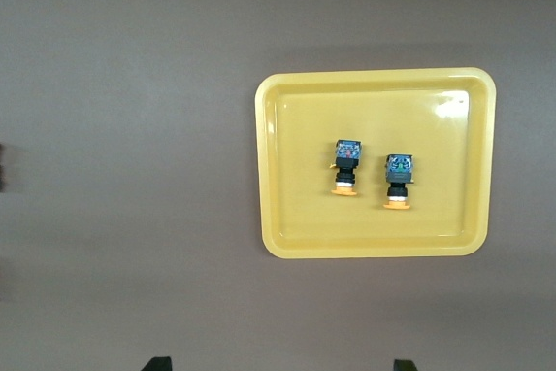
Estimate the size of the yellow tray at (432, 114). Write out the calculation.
Actual span ≈ 32.9 cm
Edge pixels: (259, 166), (490, 160)
Span in pixels = √((490 − 259)² + (166 − 160)²) = 231 px
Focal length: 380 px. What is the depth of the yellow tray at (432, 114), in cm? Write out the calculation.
Distance = focal length × actual span / span in pixels = 380 × 32.9 / 231 = 54.1 cm
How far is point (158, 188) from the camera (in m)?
0.583
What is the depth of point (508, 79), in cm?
53.0
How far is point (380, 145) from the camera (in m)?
0.558
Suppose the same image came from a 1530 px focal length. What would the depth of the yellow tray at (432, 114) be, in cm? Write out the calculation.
Distance = focal length × actual span / span in pixels = 1530 × 32.9 / 231 = 217.9 cm
